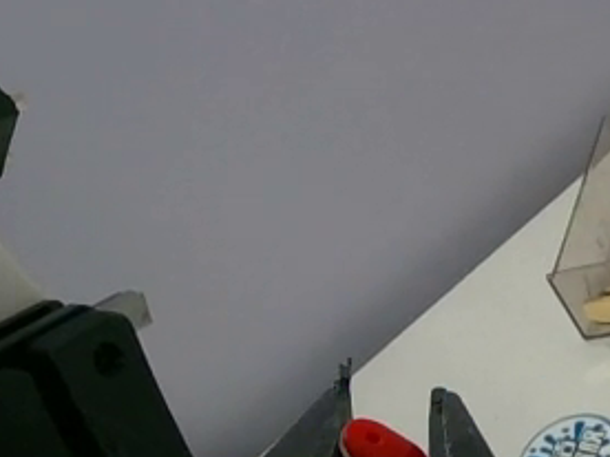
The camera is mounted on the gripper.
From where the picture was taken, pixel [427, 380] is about 0.691 meters away.
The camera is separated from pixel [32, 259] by 0.689 meters.
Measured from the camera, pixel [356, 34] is 0.749 meters away.
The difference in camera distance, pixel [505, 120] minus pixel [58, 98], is 0.146 meters.
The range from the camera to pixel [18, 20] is 0.655 meters.
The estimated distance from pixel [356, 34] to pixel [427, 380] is 0.297 meters.
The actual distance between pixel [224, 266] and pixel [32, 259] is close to 0.150 meters.
